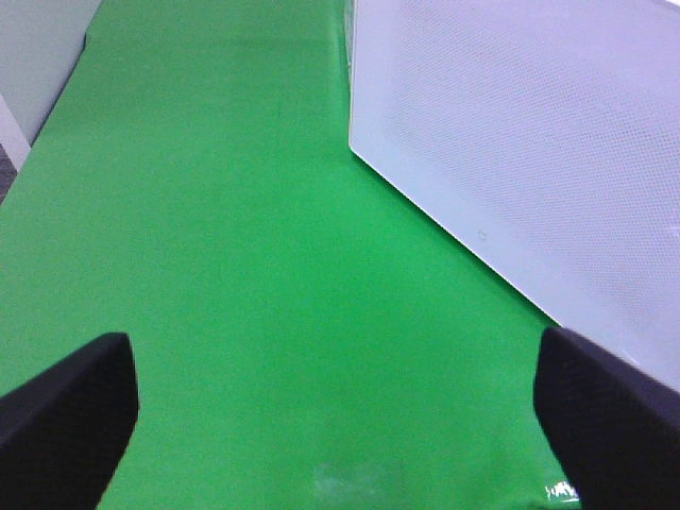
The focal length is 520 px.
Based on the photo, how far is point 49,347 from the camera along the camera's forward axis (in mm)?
404

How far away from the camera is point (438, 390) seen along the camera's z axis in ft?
1.251

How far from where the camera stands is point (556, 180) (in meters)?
0.350

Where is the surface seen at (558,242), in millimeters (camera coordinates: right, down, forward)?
(156, 8, 373)

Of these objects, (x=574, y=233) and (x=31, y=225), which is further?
(x=31, y=225)

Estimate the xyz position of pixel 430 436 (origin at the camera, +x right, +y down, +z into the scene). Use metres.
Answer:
(0.063, 0.139, 0.358)

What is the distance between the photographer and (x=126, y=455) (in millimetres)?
349

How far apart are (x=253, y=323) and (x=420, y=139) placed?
209 millimetres

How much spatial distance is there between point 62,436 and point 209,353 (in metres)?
0.321

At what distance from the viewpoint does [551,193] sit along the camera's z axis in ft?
1.173

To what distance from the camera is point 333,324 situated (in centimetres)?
42.0

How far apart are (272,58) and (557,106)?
1.546 feet

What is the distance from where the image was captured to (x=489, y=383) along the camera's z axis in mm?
385

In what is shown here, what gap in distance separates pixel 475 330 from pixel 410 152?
16.5 cm

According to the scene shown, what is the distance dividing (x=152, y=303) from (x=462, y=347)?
0.252 metres

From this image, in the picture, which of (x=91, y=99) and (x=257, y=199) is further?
(x=91, y=99)

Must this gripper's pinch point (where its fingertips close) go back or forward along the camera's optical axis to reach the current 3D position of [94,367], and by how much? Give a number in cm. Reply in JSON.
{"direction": "back", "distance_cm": 2.0}

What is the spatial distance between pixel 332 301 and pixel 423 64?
20.3 cm

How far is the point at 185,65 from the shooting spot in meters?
0.699

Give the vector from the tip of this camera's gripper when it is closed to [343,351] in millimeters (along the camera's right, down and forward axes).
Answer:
(5, 60, 282)

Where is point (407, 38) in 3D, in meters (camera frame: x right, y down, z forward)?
(0.055, -0.152, 0.414)

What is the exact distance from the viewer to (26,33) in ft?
2.039

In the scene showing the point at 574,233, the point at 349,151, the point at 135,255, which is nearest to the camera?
the point at 574,233

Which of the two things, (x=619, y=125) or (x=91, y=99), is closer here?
(x=619, y=125)

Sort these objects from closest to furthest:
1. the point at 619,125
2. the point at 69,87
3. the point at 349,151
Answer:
the point at 619,125, the point at 349,151, the point at 69,87

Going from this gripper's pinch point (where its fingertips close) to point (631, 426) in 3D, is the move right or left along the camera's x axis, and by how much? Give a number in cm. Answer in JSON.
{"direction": "right", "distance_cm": 4.9}

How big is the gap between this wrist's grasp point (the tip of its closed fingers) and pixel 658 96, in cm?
24.4
